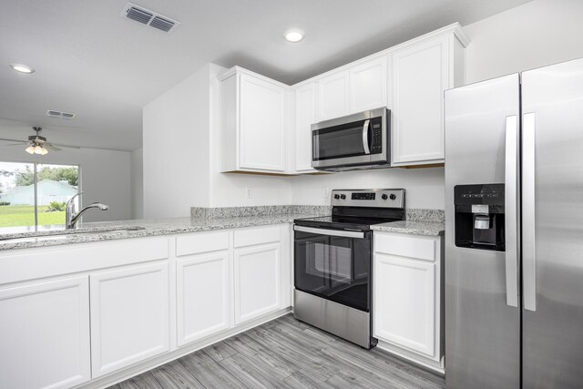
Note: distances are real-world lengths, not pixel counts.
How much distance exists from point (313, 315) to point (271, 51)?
2.32 meters

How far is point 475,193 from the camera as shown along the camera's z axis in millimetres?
1556

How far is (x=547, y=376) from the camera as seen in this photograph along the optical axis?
4.52ft

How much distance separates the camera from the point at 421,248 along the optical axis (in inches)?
75.4

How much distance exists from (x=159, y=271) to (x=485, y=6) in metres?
2.81

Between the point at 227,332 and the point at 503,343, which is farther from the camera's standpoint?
the point at 227,332

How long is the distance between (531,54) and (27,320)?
11.0ft

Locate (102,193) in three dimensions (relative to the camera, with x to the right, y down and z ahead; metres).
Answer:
(-4.82, -0.02, 7.70)

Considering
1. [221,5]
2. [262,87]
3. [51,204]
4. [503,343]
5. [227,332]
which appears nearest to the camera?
[503,343]

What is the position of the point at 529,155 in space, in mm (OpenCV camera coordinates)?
(1096, -180, 1388)

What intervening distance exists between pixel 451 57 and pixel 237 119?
1715 millimetres

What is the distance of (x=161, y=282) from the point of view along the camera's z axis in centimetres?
197

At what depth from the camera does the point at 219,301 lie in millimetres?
2262

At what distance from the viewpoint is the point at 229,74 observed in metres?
2.76

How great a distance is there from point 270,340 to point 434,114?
208 centimetres

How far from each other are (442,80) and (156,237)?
7.15ft

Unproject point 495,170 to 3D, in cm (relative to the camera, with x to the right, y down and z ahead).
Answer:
(102, -12, 151)

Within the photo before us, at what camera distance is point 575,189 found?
131cm

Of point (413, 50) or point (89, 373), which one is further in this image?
point (413, 50)

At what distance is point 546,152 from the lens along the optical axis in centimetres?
137

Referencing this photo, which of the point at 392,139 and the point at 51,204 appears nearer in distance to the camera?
the point at 392,139

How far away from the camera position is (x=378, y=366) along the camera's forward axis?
78.4 inches

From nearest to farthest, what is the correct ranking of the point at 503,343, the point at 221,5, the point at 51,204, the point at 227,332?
the point at 503,343
the point at 221,5
the point at 227,332
the point at 51,204
